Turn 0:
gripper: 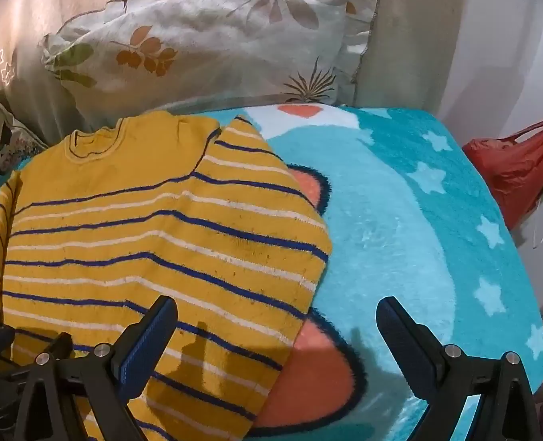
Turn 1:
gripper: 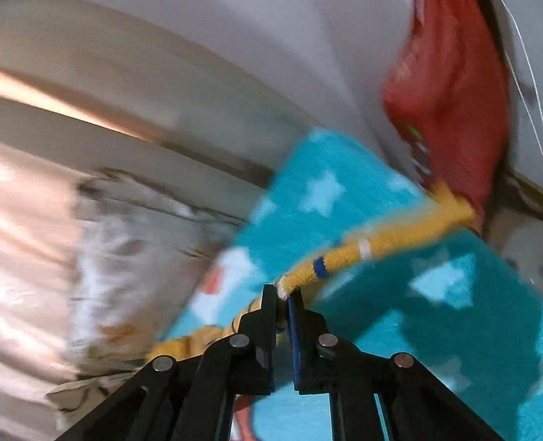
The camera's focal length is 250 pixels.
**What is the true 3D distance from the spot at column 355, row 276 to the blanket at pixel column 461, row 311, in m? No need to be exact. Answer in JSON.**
{"answer_m": 0.11}

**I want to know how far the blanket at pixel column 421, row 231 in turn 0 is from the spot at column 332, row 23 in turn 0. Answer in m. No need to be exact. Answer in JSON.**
{"answer_m": 0.28}

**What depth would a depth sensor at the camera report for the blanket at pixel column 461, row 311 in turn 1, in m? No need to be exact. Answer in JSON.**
{"answer_m": 0.15}

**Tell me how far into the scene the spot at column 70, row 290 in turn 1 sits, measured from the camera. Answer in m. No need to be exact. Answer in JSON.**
{"answer_m": 0.32}

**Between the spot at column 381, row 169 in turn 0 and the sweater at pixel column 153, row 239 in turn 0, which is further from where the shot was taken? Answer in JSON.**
{"answer": "spot at column 381, row 169 in turn 0"}

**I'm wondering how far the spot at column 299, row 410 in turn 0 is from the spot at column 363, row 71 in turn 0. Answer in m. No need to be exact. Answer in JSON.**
{"answer_m": 0.42}

